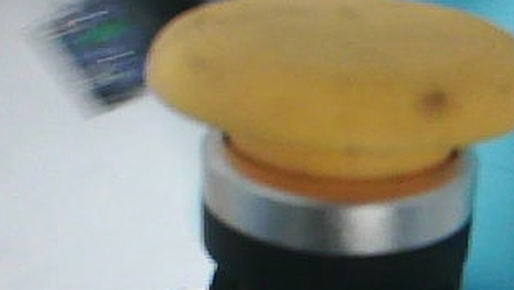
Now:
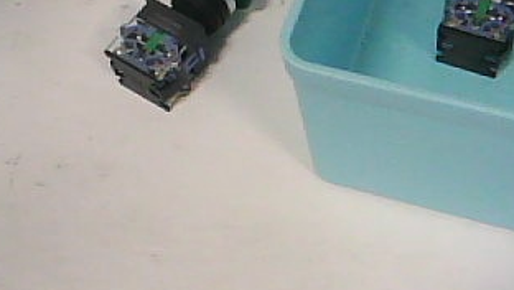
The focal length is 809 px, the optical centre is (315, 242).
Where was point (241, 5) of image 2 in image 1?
hidden
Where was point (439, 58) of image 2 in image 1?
hidden
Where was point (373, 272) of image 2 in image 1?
out of view
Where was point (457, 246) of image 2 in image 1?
out of view
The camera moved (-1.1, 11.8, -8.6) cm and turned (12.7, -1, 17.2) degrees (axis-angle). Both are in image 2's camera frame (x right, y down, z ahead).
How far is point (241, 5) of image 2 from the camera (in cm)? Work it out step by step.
Match in image 1: hidden, so can't triangulate
Depth: about 42.2 cm
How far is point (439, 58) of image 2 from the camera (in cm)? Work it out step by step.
Match in image 1: hidden, so can't triangulate
Depth: about 41.1 cm
